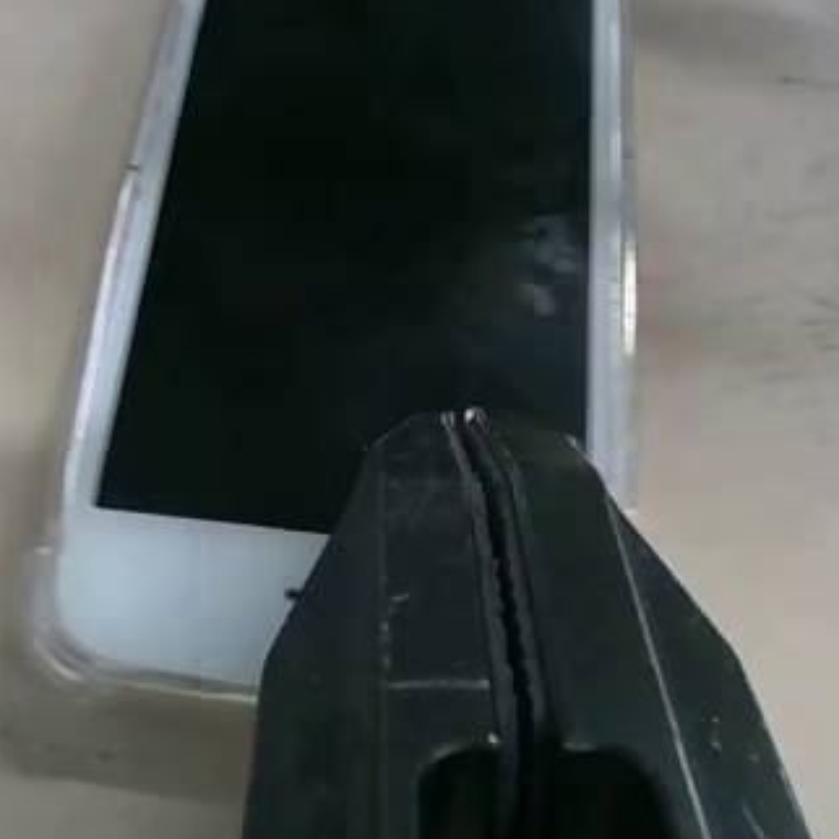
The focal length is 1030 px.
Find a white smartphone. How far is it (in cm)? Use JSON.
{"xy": [376, 225], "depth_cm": 11.7}
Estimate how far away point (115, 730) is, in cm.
9.7
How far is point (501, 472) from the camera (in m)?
0.081
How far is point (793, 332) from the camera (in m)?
0.119
